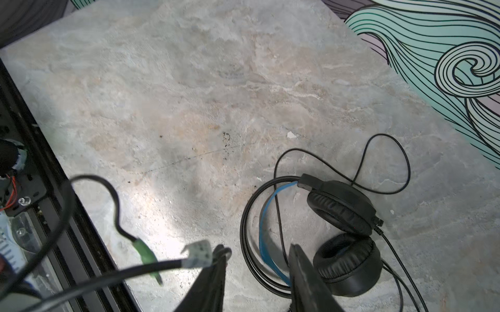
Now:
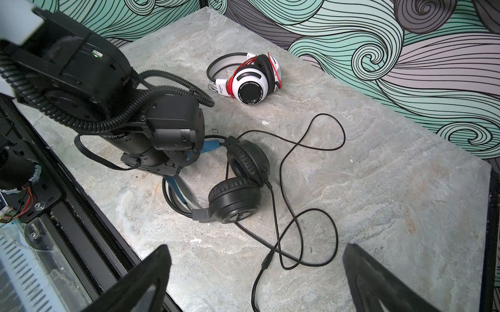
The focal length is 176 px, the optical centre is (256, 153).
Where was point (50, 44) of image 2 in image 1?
moved
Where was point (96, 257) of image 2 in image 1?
[81, 270]
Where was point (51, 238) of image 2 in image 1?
[38, 238]
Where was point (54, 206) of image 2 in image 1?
[41, 201]
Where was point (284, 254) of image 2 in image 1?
out of view
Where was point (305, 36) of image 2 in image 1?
[379, 5]
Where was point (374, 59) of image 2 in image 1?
[478, 69]
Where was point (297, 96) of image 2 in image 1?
[343, 101]
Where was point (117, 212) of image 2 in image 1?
[105, 221]
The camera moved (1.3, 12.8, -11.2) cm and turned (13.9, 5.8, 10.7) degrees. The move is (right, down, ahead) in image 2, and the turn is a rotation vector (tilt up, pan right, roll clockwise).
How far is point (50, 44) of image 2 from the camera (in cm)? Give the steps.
Same point in image 1: it moved, so can't triangulate
Depth by eye: about 15.1 cm
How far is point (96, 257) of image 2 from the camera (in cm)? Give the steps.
Same point in image 1: (81, 270)
Lens distortion: small, but non-square pixels can throw off triangulation
Depth by eye: about 32.5 cm
